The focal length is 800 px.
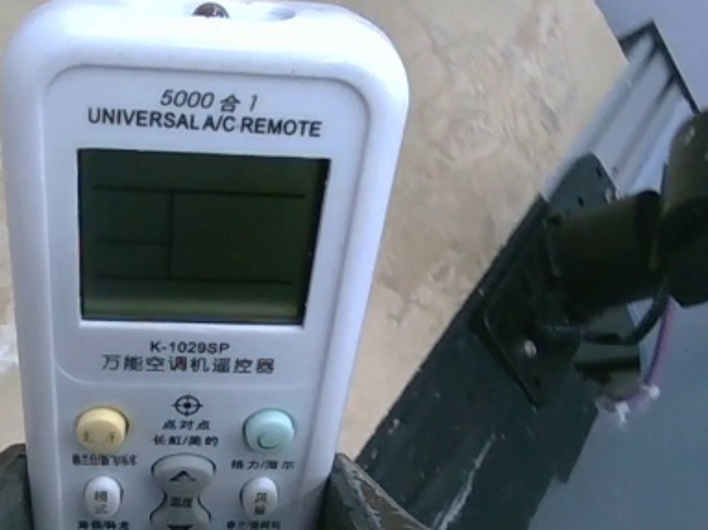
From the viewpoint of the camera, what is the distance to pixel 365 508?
113mm

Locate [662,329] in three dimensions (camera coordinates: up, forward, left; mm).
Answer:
(-45, 570, -203)

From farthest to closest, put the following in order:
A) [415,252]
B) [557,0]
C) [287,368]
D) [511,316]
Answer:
[557,0]
[511,316]
[415,252]
[287,368]

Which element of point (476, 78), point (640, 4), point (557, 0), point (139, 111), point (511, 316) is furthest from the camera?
point (640, 4)

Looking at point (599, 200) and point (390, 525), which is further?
point (599, 200)

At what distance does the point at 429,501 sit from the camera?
0.39 m

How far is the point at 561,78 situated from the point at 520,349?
227 mm

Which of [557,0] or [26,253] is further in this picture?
[557,0]

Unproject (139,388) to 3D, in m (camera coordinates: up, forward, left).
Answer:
(-0.018, 0.109, 0.031)

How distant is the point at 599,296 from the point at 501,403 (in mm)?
89

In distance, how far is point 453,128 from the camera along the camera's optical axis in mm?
490

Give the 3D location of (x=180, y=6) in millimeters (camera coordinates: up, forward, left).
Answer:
(30, 93, 20)

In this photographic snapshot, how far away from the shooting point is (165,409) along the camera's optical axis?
11.2cm

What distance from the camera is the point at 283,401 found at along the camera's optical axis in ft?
0.38

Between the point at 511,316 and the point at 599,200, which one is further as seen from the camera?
the point at 599,200

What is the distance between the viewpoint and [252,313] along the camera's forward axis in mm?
108

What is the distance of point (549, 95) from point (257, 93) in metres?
0.52

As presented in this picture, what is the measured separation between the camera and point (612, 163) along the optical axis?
62.0cm

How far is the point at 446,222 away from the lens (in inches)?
18.08

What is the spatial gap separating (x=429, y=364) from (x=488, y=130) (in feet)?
0.56

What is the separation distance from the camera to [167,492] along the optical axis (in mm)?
118

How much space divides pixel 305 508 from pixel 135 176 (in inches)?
2.45

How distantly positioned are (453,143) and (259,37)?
40.2 cm
